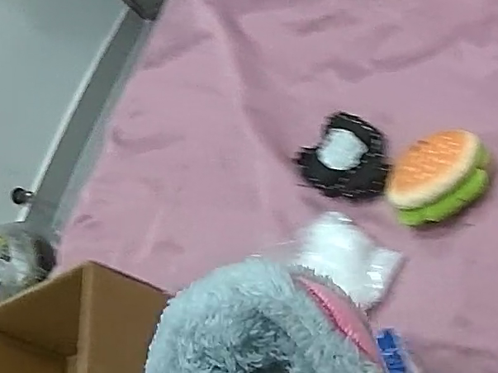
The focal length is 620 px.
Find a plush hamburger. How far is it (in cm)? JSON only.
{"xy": [441, 172], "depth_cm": 32.9}
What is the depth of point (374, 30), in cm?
44.9
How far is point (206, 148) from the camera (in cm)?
49.8
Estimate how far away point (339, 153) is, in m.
0.402
